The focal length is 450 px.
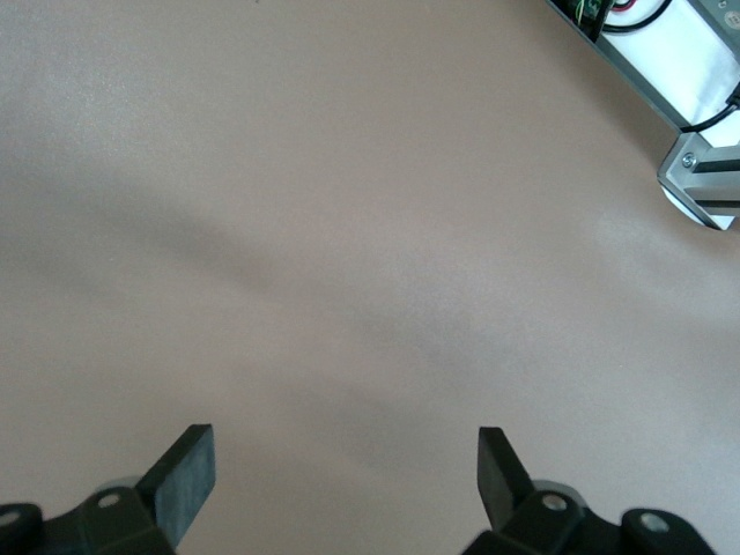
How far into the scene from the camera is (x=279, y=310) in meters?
0.29

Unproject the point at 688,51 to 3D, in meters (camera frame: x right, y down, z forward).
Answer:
(0.230, -0.169, 0.325)

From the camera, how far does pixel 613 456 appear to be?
0.38 meters

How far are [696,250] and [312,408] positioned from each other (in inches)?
12.95

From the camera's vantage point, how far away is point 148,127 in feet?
0.82

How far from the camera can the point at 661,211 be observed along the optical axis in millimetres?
346

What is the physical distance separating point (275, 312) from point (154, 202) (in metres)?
0.10

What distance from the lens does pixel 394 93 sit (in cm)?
28.0

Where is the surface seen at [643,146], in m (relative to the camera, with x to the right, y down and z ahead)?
(0.201, -0.102, 0.331)

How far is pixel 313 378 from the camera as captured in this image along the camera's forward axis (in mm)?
303

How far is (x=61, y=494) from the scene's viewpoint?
27.8 cm

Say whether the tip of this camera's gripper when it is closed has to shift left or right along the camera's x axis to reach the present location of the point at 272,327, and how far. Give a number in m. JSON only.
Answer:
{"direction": "left", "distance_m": 0.055}

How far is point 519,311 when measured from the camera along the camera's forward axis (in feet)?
1.09

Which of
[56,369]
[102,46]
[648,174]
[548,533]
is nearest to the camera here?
[548,533]

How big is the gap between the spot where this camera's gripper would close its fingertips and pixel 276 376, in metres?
0.14

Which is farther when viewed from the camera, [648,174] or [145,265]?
[648,174]

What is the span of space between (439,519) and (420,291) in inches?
7.31

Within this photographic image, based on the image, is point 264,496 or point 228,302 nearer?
point 228,302

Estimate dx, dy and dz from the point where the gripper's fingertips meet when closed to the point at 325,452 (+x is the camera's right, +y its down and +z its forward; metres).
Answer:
(-0.024, 0.058, 0.151)

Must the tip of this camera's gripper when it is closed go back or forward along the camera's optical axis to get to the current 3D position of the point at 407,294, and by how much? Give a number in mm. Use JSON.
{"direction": "forward", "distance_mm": 144}

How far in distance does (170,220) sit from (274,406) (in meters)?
0.14

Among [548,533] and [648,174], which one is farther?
[648,174]

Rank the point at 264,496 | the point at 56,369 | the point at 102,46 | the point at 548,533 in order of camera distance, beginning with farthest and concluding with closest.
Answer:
the point at 264,496
the point at 56,369
the point at 102,46
the point at 548,533

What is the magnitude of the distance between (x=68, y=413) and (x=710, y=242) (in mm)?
483

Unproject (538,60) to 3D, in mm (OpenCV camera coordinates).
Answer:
(111, -149, 300)

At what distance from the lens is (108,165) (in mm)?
250

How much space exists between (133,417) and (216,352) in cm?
6.6
